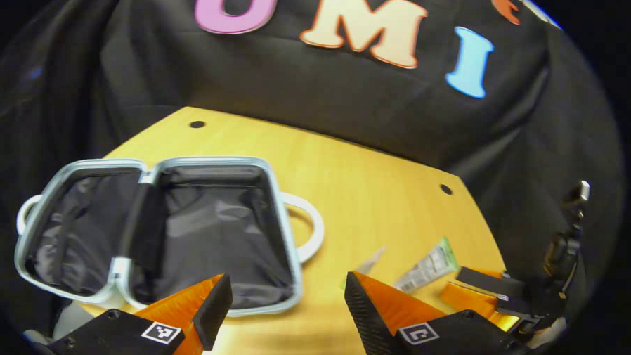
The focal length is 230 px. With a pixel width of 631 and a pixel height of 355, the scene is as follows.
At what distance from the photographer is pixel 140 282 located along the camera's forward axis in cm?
19.5

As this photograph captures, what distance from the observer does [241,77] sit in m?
0.601

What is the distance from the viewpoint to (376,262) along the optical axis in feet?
1.211

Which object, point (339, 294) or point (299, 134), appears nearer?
point (339, 294)

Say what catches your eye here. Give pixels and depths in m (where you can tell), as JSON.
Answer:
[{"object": "yellow wooden table", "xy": [374, 190], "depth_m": 0.554}, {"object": "green-and-white tube", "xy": [427, 266]}]

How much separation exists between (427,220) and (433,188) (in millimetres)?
192

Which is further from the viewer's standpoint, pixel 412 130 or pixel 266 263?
pixel 412 130

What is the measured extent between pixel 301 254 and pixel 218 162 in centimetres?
23.6

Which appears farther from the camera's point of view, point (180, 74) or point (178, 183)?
point (180, 74)

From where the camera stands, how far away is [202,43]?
51.7cm

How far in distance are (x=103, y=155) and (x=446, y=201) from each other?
1343 millimetres

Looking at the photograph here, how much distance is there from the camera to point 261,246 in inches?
12.74

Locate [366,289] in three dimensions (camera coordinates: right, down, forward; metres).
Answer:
(0.030, 0.071, 0.109)

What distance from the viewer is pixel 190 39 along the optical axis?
50.3 centimetres

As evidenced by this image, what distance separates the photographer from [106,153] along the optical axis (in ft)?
2.186

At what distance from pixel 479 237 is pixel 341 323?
512mm

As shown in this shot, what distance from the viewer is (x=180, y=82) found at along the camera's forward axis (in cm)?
60.8

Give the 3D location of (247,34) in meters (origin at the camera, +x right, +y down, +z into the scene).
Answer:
(-0.178, -0.473, 0.502)
